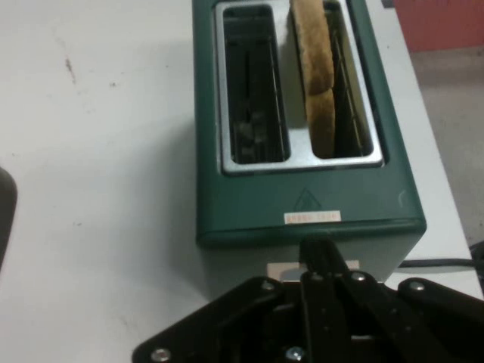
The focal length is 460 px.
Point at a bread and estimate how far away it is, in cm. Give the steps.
Location: (318, 75)
Endpoints: (302, 80), (334, 75)
Span in the image = √((334 − 302)² + (80 − 75)²) = 32 px
True span ≈ 1.8 cm
Distance from the camera = focal length × true span ÷ span in the image = 460 × 1.8 ÷ 32 = 25.9 cm
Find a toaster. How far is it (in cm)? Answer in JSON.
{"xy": [302, 205], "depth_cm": 25.6}
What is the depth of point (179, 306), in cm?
39.1
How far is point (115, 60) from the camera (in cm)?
52.4
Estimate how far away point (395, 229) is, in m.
0.25
